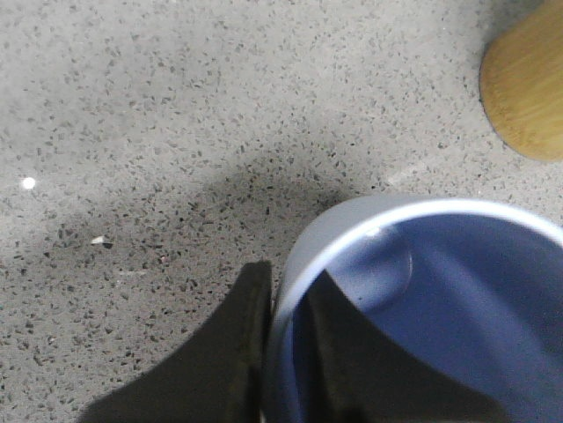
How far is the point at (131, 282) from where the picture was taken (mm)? 180mm
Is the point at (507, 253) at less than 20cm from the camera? Yes
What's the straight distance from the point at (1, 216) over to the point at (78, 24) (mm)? 88mm
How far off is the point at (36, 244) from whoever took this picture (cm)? 17.4cm
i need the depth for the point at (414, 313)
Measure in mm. 173mm
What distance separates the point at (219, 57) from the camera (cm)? 20.3cm
